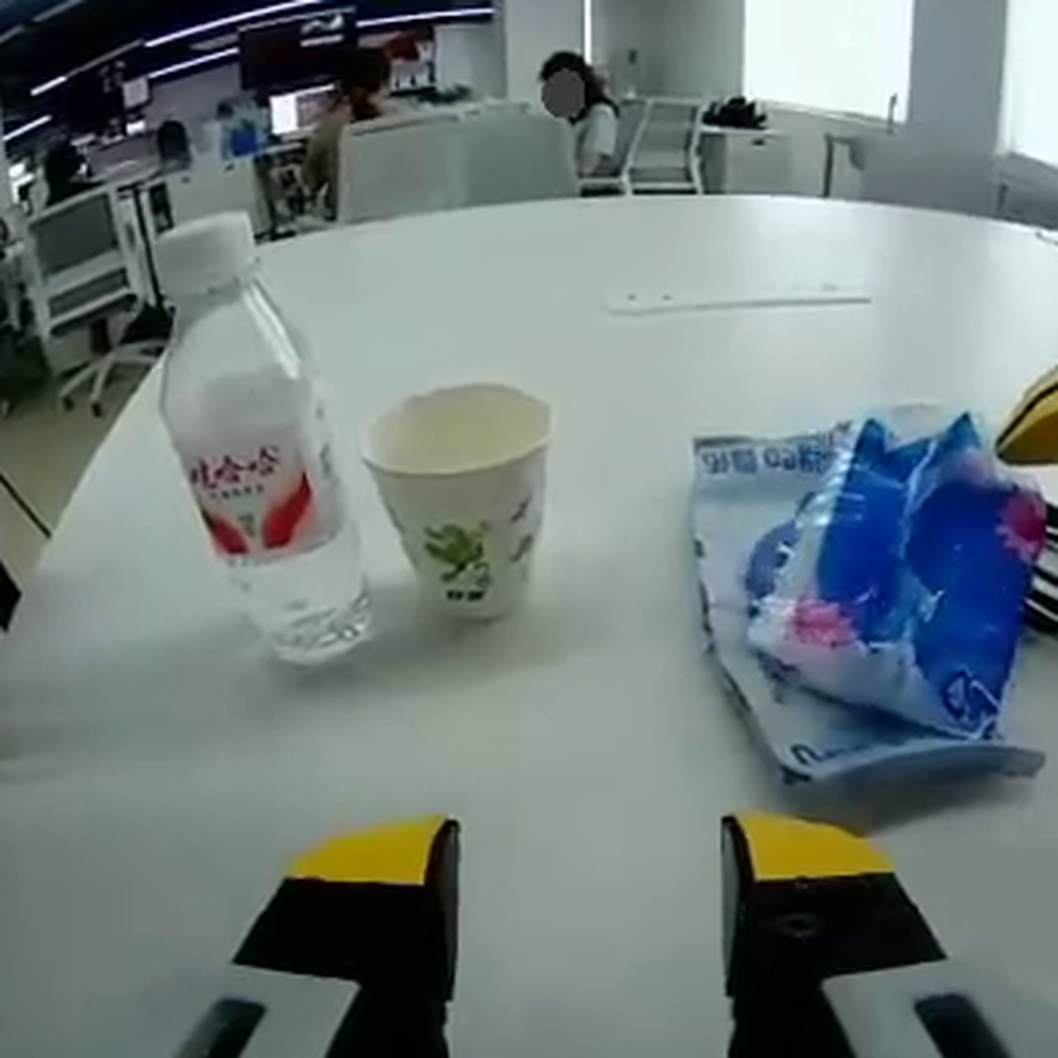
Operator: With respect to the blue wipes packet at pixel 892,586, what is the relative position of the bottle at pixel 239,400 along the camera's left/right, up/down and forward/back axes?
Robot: Left 0.225m, up 0.062m and back 0.045m.
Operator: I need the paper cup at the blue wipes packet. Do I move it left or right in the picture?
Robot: Right.
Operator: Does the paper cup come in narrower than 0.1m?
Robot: Yes.
